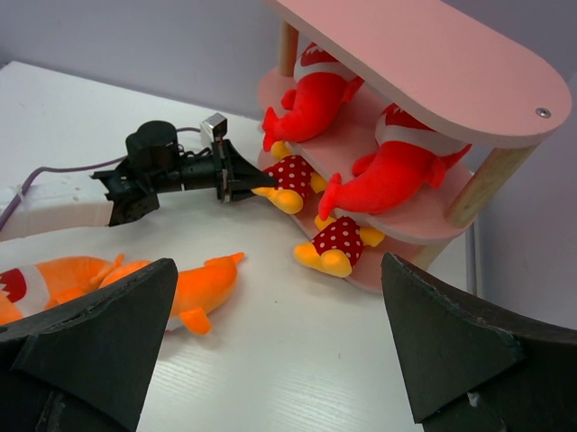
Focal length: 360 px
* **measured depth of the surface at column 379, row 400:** 0.50 metres
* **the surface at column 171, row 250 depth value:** 0.60 metres
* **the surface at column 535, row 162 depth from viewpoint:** 0.59 metres
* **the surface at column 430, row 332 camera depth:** 0.10 metres
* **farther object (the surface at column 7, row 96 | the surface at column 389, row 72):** the surface at column 7, row 96
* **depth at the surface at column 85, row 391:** 0.08 metres
